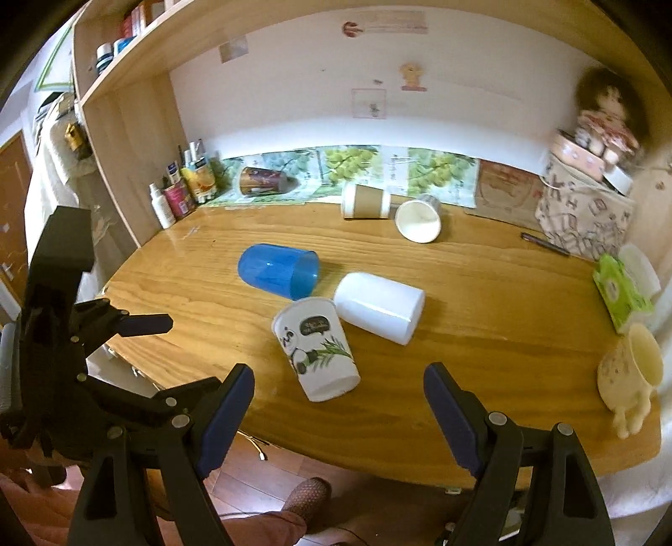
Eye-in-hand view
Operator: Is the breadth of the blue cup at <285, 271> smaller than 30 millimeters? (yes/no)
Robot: No.
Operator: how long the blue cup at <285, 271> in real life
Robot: 112 millimeters.
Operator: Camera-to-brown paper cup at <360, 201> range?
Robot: 427 millimeters.
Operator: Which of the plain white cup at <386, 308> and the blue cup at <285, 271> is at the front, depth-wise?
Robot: The plain white cup.
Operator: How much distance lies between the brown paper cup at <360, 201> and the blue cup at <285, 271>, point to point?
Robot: 206 millimeters.
